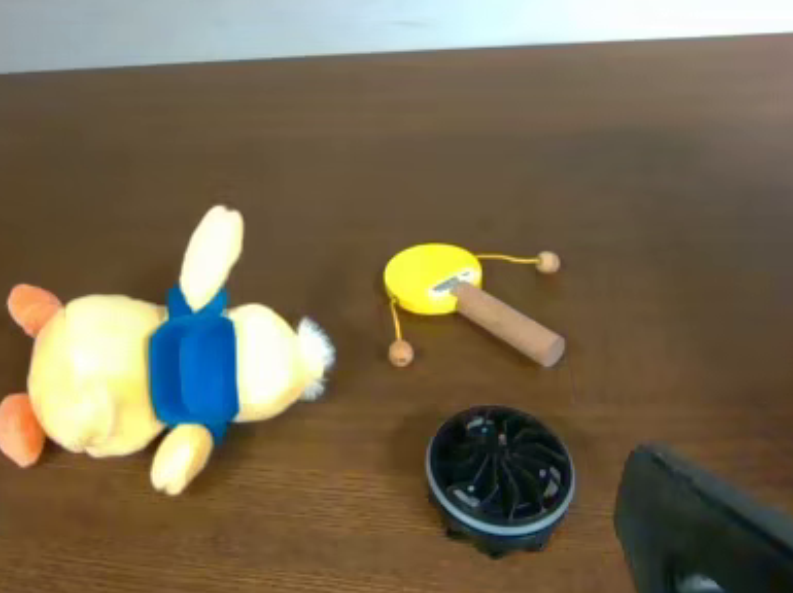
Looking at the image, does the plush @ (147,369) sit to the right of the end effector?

No.

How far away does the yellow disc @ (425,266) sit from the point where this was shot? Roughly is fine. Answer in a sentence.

The yellow disc @ (425,266) appears at a camera distance of 35 cm.

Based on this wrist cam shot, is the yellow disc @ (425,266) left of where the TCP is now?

No.

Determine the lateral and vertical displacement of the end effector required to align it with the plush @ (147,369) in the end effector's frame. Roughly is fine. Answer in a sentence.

To line the gripper up with the plush @ (147,369) in its own frame, it should move 6 cm to the left and 9 cm down.

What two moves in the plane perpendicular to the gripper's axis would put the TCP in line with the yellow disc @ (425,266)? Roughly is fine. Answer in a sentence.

The in-plane displacement from the gripper axis to the yellow disc @ (425,266) amounts to 6 cm to the right and 9 cm down.

